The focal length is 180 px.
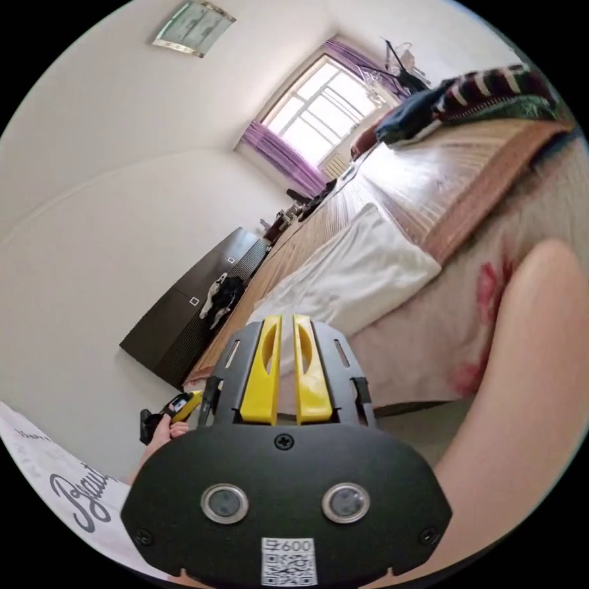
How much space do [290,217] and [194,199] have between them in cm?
165.9

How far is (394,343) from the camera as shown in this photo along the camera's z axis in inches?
8.64

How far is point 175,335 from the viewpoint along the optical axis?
150.8 cm

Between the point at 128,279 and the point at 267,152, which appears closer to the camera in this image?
the point at 128,279

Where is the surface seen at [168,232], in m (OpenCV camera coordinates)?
(-1.666, -0.834, 2.030)

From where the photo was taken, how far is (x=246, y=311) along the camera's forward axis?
1.044 m

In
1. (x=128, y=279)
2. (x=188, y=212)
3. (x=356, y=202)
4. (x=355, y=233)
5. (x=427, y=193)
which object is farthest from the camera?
(x=188, y=212)

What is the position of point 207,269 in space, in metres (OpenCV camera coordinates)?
(-1.078, -0.310, 2.125)

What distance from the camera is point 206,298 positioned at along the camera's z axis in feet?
6.214

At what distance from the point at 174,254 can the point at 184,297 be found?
0.653 m

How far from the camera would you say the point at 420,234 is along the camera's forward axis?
0.275m

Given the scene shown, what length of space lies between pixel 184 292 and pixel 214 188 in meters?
2.294

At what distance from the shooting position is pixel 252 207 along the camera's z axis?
11.014ft

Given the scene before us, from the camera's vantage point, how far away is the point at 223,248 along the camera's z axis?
245.1cm

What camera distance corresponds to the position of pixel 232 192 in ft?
10.542

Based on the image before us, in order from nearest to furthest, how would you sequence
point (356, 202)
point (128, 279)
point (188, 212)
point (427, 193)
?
1. point (427, 193)
2. point (356, 202)
3. point (128, 279)
4. point (188, 212)

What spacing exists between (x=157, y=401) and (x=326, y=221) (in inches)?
77.72

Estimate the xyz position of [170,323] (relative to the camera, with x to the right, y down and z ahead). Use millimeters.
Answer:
(-1205, 283, 1540)

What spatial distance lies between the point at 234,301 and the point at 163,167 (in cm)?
310.7

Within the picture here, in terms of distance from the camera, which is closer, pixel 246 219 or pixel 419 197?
pixel 419 197

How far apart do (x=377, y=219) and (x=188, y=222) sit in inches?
105.39

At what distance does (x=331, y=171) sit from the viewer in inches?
156.05

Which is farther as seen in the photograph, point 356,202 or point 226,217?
point 226,217
